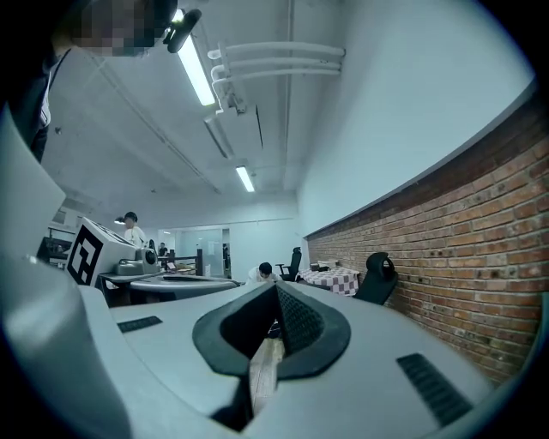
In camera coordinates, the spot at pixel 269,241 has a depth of 14 feet.
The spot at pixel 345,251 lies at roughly 5 feet from the camera.
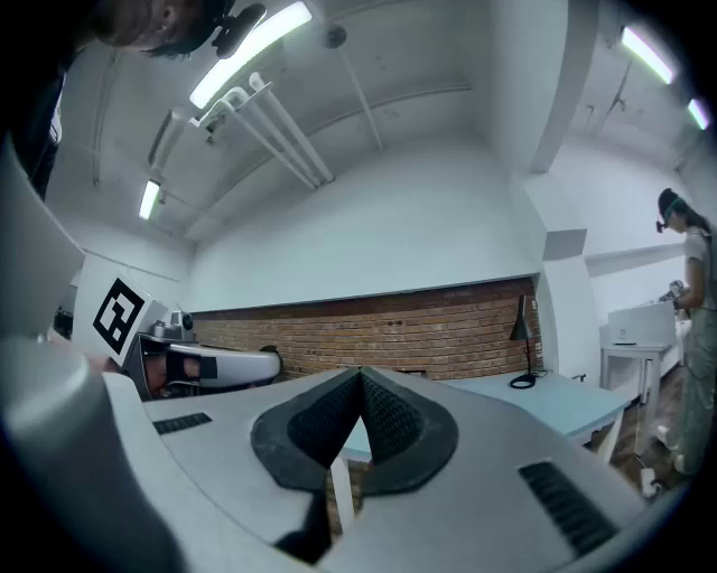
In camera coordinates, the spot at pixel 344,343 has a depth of 5 feet.
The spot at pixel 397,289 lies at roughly 4 feet from the camera.
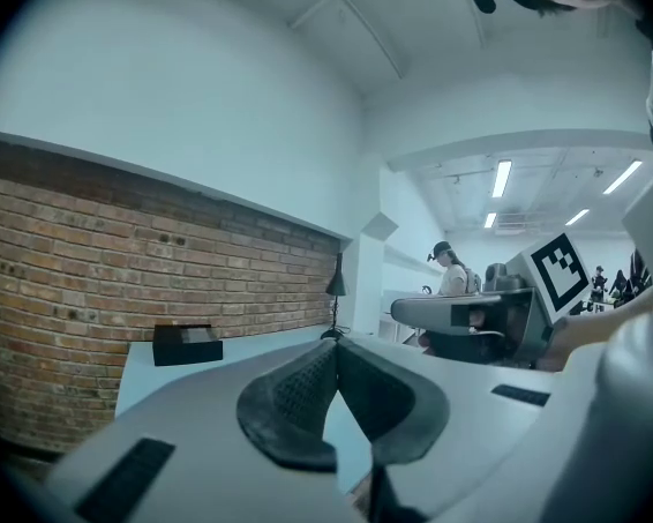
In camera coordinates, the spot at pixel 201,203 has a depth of 2 feet.
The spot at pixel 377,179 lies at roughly 4 feet from the camera.
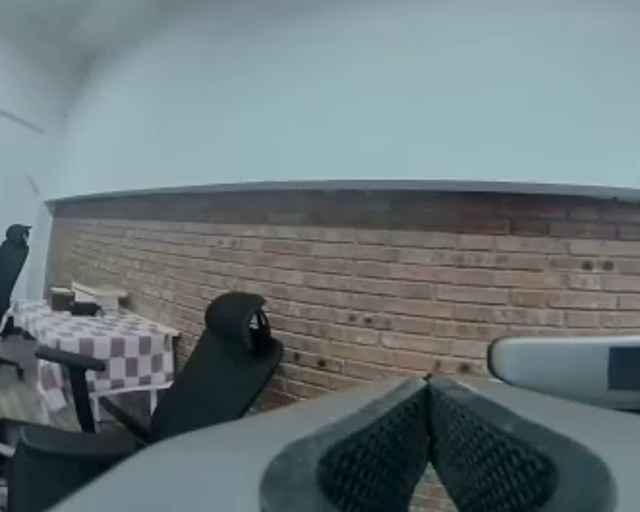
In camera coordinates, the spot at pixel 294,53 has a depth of 4 feet.
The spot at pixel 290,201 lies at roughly 4 feet from the camera.
